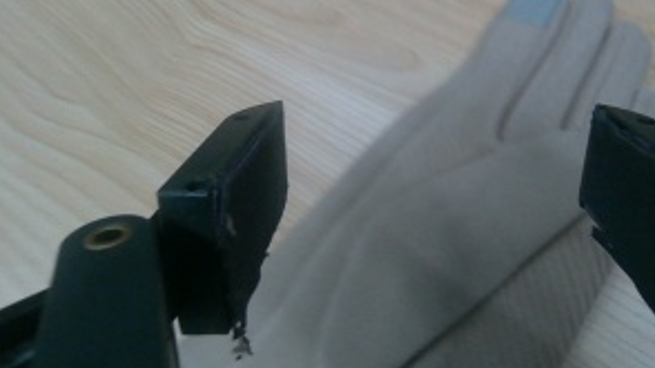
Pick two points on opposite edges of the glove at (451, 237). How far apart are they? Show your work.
True span ≈ 6.6 cm
Endpoints: (365, 155), (505, 289)
Apparent span = √((505 − 365)² + (289 − 155)²) = 194 px
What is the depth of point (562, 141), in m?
0.150
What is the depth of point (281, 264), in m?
0.158
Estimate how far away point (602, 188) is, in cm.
9.3
